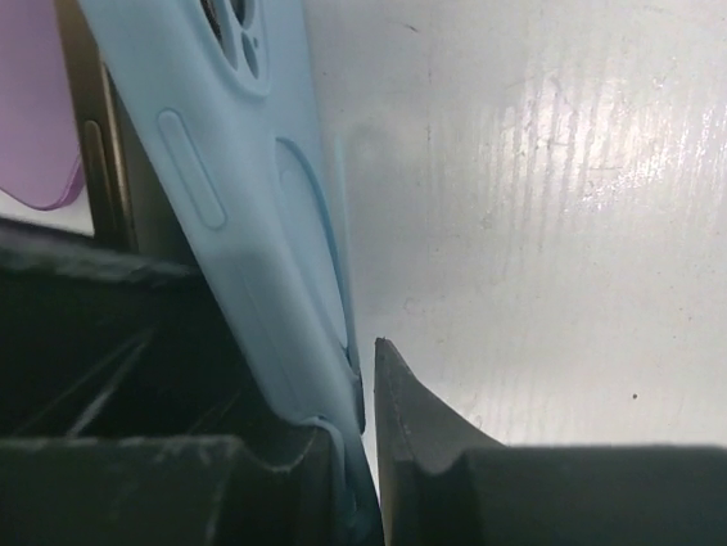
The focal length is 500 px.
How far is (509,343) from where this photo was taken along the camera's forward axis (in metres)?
0.154

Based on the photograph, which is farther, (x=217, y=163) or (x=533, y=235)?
(x=533, y=235)

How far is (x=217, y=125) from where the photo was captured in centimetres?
7.0

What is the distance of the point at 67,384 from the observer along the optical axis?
0.235ft

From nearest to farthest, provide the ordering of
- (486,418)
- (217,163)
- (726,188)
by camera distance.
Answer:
(217,163) < (726,188) < (486,418)

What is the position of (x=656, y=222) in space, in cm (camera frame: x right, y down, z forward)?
(8.2, -1.4, 13.9)

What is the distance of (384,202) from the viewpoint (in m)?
0.147

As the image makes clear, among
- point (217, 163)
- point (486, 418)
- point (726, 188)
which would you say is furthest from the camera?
point (486, 418)

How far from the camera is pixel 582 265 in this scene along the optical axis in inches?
5.70

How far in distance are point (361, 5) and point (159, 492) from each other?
13.3 cm

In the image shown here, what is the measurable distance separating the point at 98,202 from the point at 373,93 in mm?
78

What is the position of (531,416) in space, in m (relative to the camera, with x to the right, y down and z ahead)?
(0.055, 0.047, 0.161)

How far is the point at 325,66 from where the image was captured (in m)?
0.139

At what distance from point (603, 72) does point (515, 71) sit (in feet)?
0.073

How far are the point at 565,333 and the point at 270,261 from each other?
10.8cm

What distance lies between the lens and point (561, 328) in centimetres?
15.1

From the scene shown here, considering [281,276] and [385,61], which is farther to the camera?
[385,61]

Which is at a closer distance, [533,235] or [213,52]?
[213,52]

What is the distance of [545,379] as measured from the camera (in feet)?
0.512

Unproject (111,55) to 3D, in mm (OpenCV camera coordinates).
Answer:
(-32, -28, 64)

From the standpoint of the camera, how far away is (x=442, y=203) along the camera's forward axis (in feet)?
0.475

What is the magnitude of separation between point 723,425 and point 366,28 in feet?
0.527
